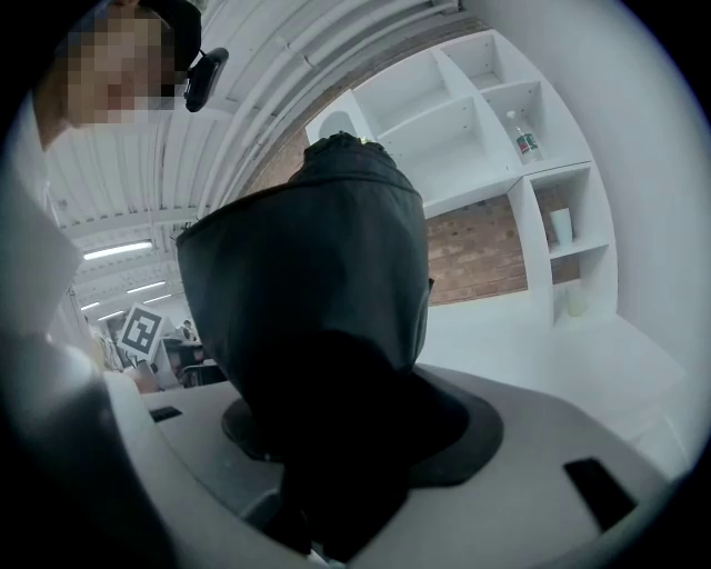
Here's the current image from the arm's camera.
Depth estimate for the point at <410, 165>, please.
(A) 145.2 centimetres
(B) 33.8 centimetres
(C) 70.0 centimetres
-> (C) 70.0 centimetres
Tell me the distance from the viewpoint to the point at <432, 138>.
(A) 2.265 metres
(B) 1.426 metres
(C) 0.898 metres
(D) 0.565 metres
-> (D) 0.565 metres
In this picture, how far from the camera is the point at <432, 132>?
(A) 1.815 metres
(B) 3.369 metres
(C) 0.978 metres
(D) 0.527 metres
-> (D) 0.527 metres
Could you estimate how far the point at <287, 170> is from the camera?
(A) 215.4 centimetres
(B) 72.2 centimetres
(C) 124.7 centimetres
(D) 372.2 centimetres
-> (C) 124.7 centimetres
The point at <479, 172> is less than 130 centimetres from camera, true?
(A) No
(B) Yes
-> (B) Yes
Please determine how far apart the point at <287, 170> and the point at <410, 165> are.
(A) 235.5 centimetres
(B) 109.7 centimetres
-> (B) 109.7 centimetres
